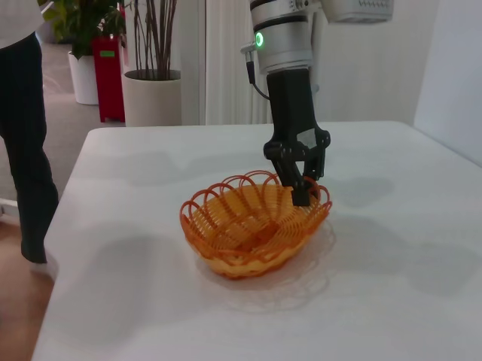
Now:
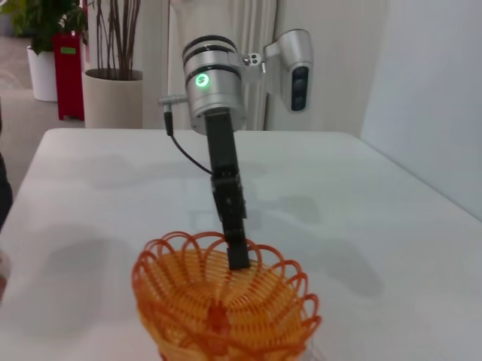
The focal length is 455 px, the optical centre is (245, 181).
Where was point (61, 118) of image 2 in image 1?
[102, 120]
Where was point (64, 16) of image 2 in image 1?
[102, 20]
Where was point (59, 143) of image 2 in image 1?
[102, 141]
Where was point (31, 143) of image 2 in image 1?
[74, 145]
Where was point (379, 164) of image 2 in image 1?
[435, 153]
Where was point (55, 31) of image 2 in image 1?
[94, 35]
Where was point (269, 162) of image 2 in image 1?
hidden
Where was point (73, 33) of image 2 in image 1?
[111, 36]
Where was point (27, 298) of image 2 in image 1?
[75, 299]
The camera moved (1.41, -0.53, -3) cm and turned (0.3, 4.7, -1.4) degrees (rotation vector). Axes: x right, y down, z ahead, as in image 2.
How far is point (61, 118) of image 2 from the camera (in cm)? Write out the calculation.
In image 1: (102, 120)
Lens distortion: small
Corrected for the turn = (102, 120) rotated by (-0.3, -4.7, 1.4) degrees = (62, 117)
Disparity in x = 62 − 61 = 1 px, too small to triangulate
Depth by eye ≈ 311.0 cm
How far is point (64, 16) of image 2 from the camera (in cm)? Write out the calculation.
In image 1: (102, 20)
Lens distortion: small
Corrected for the turn = (102, 20) rotated by (-0.3, -4.7, 1.4) degrees = (64, 14)
Disparity in y = 14 − 16 = -2 px, too small to triangulate
Depth by eye ≈ 287.7 cm
